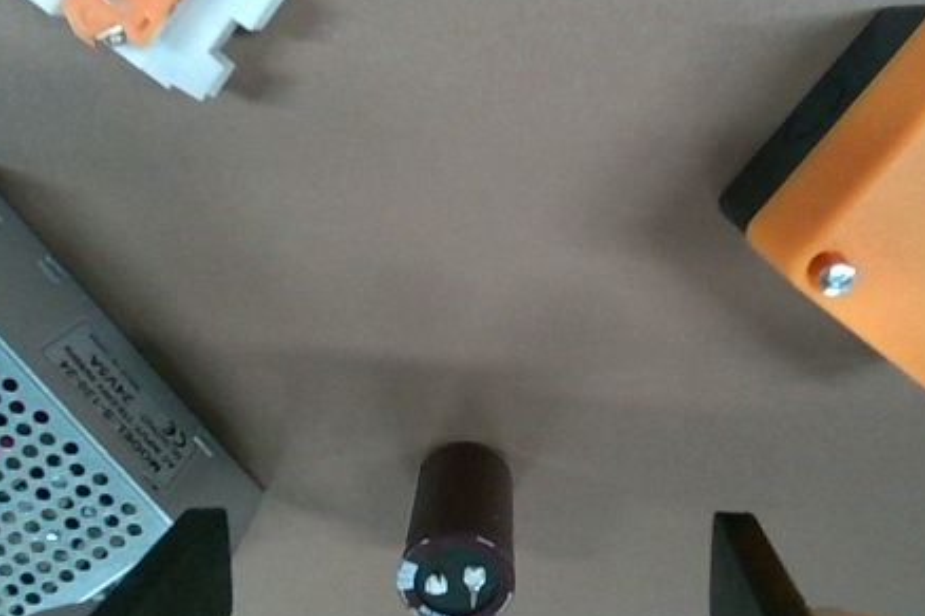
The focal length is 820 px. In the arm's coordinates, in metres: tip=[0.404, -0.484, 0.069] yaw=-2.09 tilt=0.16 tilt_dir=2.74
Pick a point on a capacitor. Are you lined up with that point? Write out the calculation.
Capacitor: pixel (457, 572)
Spot straight below the gripper: (481, 393)
Gap right in the image ≈ -0.006 m
Gap up in the image ≈ -0.028 m
Image right, in the arm's axes = (cos(yaw), sin(yaw)) = (cos(-2.09), sin(-2.09)) = (-0.496, -0.868)
Image up, in the arm's axes = (-sin(yaw), cos(yaw)) = (0.868, -0.496)
Move = gap right × image right + gap up × image up = -0.006 × (-0.496, -0.868) + (-0.028) × (0.868, -0.496) = (-0.021, 0.019) m
Goal = tip + move = (0.404, -0.484) + (-0.021, 0.019) = (0.383, -0.465) m
Distance to move = √((-0.021)² + 0.019²) = 0.028 m
Lined up (within 0.02 m)? 0.028 ≥ 0.02, so no
